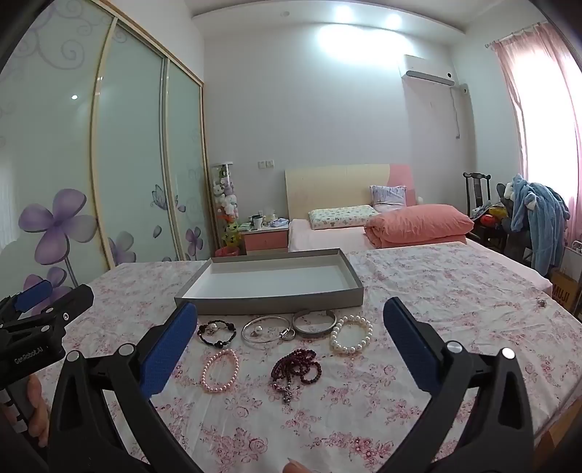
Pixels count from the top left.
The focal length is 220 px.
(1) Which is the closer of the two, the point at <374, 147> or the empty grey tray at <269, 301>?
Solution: The closer one is the empty grey tray at <269, 301>.
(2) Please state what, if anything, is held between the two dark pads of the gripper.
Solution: The gripper is not holding anything between its pads.
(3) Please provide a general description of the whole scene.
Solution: The photo shows a bedroom with a bed against the far wall, tall wardrobe doors decorated with purple flowers on the left, and a bright curtained window on the right. In the foreground, a surface with a speckled covering bears a white tray and several bracelet-like loops. A hand and a black camera are partly visible at the left edge.
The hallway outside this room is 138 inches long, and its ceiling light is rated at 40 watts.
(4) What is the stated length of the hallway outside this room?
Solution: The hallway is stated to be 138 inches long.
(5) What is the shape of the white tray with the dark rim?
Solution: Rectangular with rounded corners
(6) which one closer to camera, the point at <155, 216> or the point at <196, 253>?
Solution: The closer one is the point at <155, 216>.
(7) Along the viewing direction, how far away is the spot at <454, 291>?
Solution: It's 0.33 m away.
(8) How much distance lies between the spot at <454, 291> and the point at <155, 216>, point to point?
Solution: It comes to 1.72 m.
